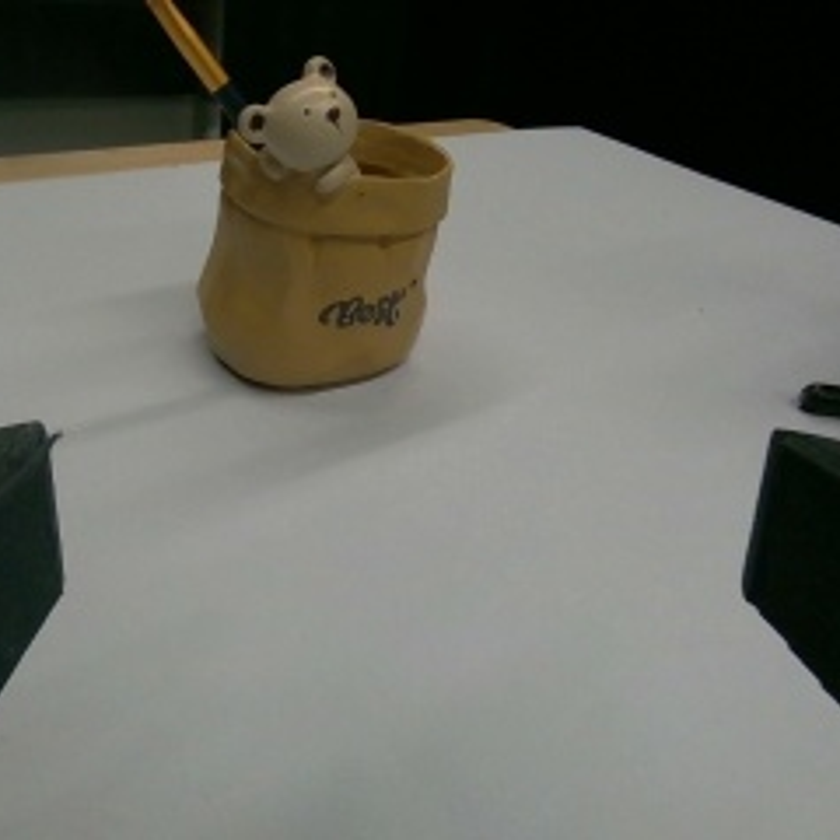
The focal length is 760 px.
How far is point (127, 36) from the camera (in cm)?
165.9
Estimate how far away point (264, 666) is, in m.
0.17
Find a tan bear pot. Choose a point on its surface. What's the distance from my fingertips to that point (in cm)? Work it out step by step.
Where the fingertips would meet: at (391, 471), depth ~ 11.4 cm
Tan bear pot: at (313, 299), depth ~ 24.7 cm
Ahead = object depth - fingertip depth = 24.7 - 11.4 = 13.3 cm
Right of the fingertips ~ -1.4 cm
Down from the fingertips ~ -4.7 cm
Distance = sqrt(ahead**2 + right**2 + down**2) = sqrt(13.3**2 + (-1.4)**2 + (-4.7)**2) = 14.2 cm
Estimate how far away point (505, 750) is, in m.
0.17
